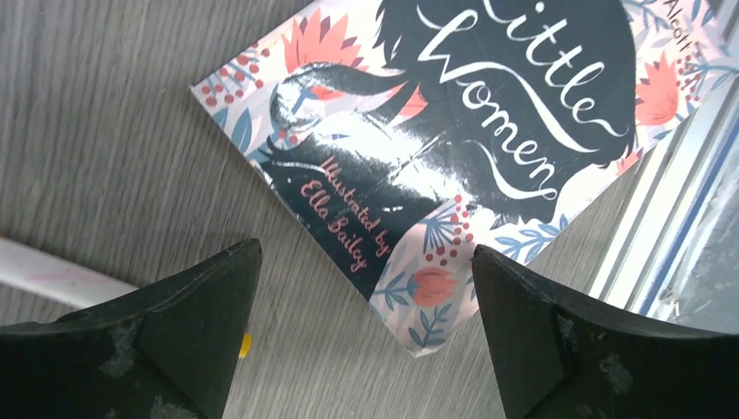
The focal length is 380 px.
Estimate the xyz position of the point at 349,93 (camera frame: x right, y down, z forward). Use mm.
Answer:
(-8, -40, 128)

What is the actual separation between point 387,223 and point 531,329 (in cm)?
6.2

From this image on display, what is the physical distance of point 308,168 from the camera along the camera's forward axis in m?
0.129

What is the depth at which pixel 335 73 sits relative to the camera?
4.93 inches

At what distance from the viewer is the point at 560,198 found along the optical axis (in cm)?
16.3

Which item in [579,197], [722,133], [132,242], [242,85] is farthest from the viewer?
[722,133]

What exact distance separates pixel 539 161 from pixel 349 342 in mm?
122

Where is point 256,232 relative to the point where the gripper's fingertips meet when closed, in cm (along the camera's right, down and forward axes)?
(-4.4, -0.8, 0.6)

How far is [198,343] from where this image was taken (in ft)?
0.331

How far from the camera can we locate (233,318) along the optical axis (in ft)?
0.412

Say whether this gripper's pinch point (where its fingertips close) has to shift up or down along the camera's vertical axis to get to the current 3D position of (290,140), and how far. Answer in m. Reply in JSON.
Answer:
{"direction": "up", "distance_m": 0.040}

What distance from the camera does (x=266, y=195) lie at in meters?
0.153

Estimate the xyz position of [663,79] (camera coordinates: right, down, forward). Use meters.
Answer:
(0.133, -0.060, 0.170)

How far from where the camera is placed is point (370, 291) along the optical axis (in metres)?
0.145

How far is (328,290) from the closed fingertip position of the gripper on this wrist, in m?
0.036

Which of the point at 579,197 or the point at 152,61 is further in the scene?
the point at 579,197

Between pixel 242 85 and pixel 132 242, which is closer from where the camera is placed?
pixel 242 85

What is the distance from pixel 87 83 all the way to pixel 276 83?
0.063 meters

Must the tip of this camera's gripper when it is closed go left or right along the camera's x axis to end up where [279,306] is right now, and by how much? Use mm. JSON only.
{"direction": "left", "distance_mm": 38}

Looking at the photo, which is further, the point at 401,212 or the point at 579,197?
the point at 579,197

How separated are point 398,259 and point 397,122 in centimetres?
5.2

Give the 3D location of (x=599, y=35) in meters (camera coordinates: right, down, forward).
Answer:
(0.095, -0.073, 0.156)

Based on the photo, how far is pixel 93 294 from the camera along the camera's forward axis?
0.131m

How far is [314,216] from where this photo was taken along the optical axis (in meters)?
0.133

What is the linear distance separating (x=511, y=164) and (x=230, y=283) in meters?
0.116

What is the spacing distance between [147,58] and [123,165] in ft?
0.124

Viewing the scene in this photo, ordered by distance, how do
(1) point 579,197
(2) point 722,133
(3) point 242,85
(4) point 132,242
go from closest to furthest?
(3) point 242,85 → (4) point 132,242 → (1) point 579,197 → (2) point 722,133
